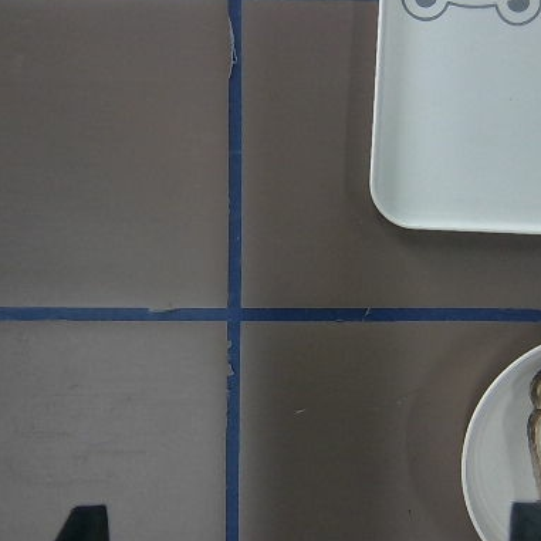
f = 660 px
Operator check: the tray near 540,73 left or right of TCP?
Right

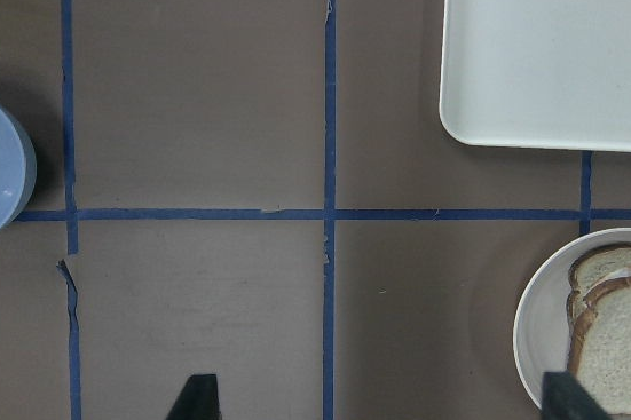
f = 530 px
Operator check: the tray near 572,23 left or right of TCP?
Right

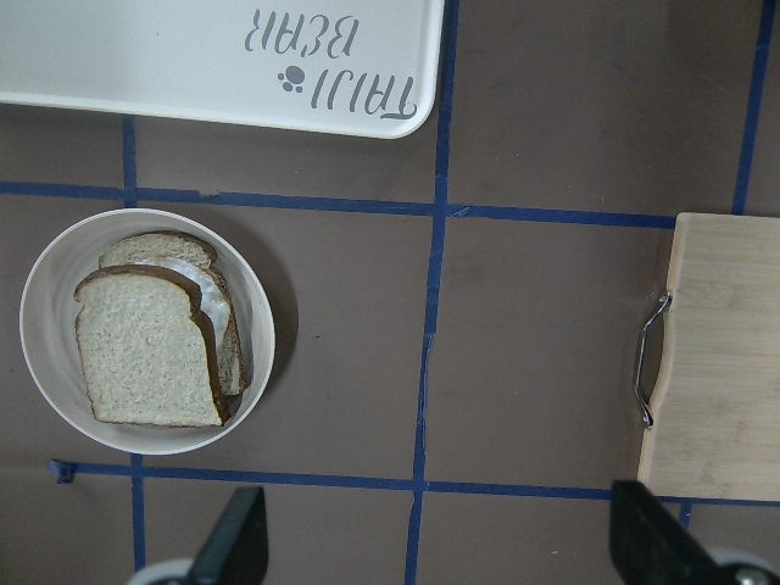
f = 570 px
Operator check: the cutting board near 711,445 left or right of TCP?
Right

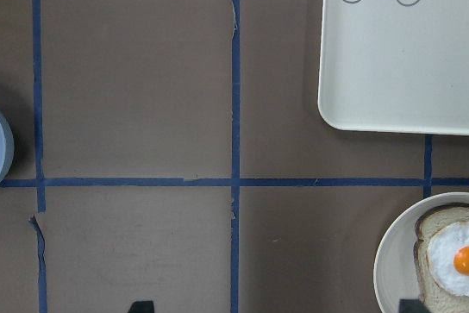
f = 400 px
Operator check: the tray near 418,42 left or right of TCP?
Right

